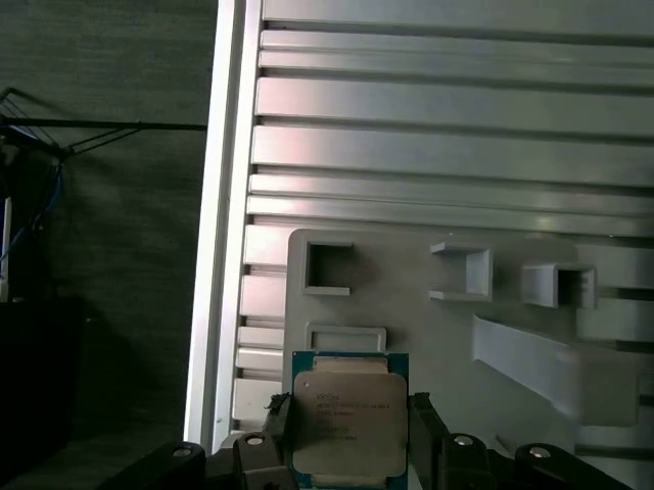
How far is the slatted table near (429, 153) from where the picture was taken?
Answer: Depth: 317 millimeters.
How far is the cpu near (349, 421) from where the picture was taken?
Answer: Depth: 151 millimeters.
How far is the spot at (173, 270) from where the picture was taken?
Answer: Depth: 1156 millimeters.
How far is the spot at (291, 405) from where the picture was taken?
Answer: Depth: 150 millimeters.
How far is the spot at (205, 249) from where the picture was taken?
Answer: Depth: 318 millimeters.
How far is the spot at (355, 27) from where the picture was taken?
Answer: Depth: 325 millimeters.
